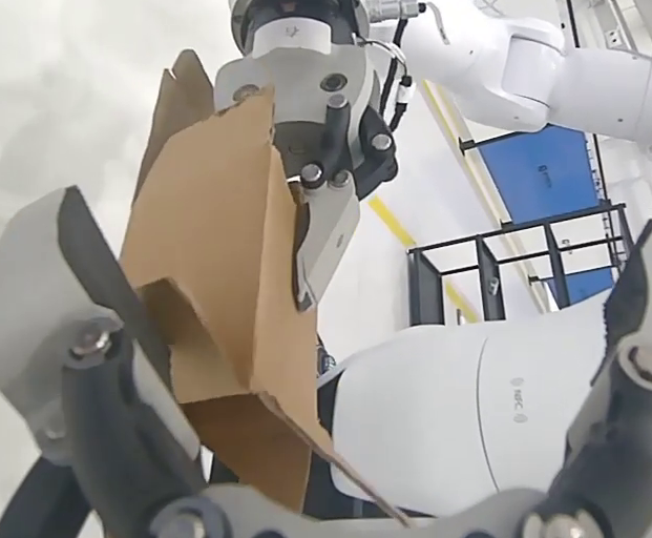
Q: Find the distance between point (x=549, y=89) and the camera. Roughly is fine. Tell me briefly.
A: Measured from the camera, point (x=549, y=89) is 45 cm away.
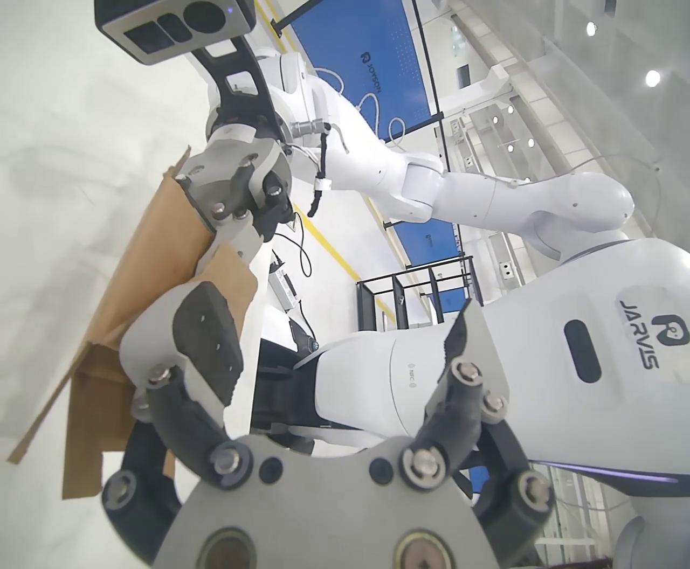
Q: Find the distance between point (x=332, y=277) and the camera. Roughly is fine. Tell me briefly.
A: Measured from the camera, point (x=332, y=277) is 218 cm away.
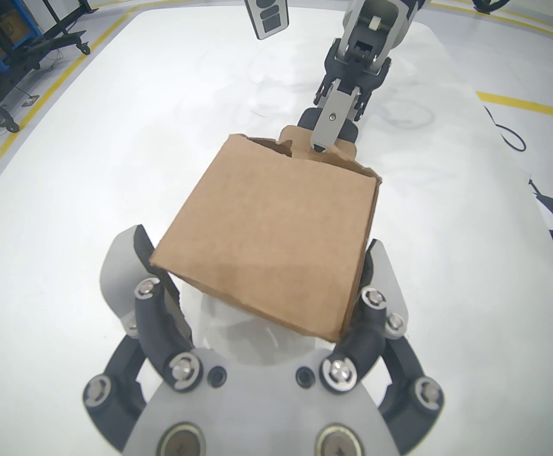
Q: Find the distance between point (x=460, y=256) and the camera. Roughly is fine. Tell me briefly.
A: Measured from the camera, point (x=460, y=256) is 17 cm away.
